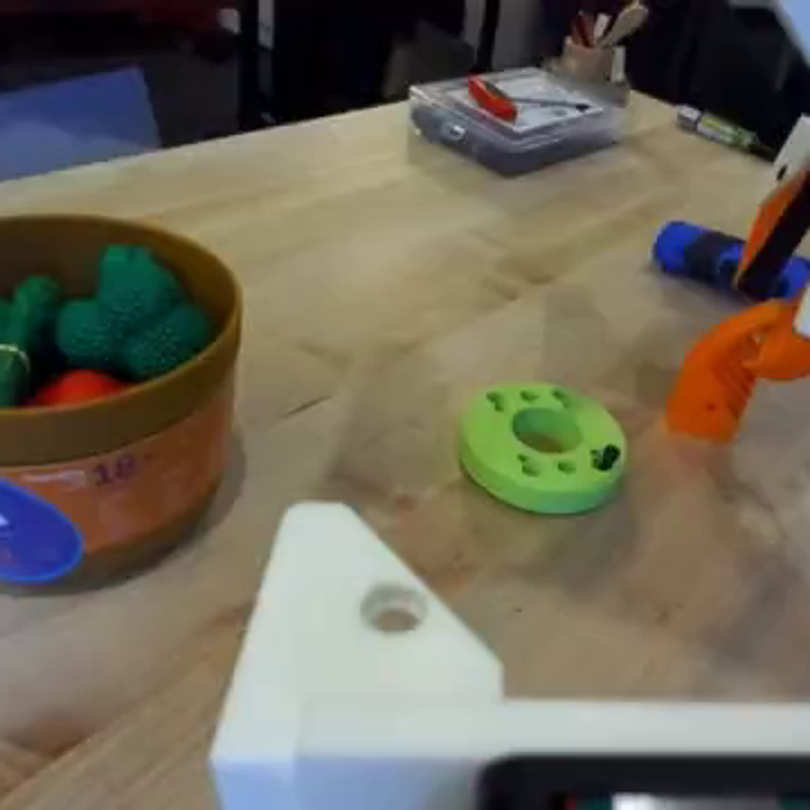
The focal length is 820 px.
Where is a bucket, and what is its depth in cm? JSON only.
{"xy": [61, 491], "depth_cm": 28.4}
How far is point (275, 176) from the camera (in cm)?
65.8
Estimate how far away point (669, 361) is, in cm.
54.7
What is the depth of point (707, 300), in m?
0.624
